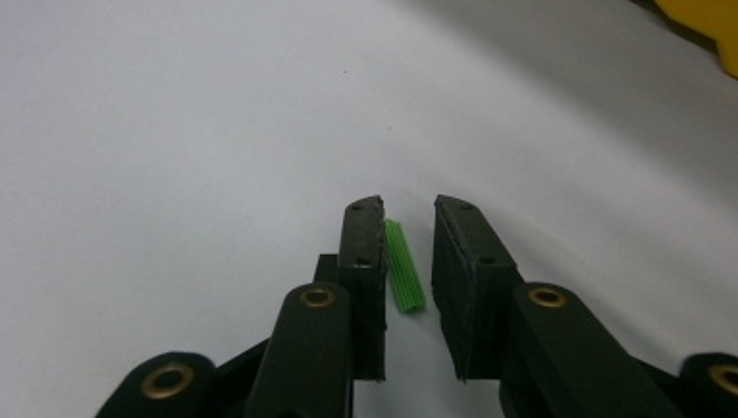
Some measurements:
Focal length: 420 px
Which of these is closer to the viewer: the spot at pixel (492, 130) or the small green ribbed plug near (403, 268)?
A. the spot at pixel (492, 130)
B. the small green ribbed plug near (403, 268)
B
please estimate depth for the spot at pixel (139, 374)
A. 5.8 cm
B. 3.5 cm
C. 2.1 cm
A
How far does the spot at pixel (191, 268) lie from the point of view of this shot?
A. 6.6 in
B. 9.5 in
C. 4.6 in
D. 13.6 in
C
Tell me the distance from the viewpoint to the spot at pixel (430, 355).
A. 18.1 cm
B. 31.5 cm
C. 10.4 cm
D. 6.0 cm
C
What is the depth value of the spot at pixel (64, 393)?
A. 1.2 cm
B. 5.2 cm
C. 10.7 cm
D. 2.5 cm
C
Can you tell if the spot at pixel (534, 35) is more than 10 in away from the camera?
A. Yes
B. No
B
